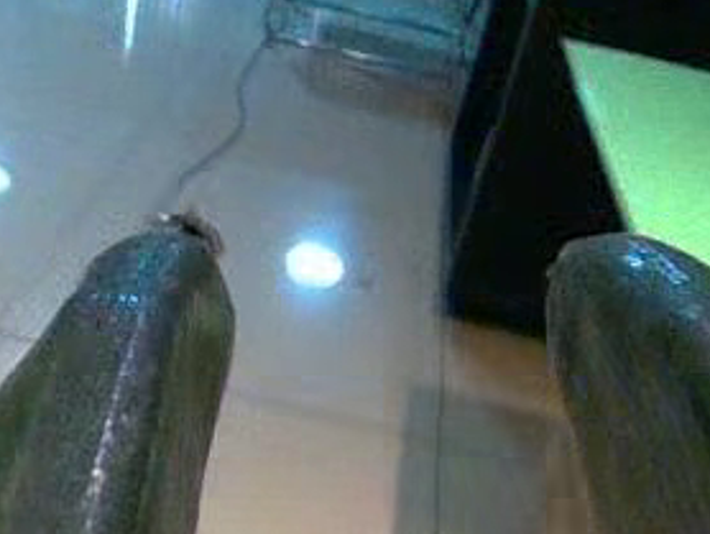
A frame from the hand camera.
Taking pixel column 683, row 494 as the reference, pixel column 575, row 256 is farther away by 1.0 inches.
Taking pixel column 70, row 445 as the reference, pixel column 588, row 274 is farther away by 1.2 inches.
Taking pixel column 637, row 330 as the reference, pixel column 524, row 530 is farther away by 40.7 inches.
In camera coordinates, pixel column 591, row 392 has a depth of 3.7 inches.
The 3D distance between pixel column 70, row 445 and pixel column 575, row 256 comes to 2.1 inches.
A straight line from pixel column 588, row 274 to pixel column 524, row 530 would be 42.1 inches long.
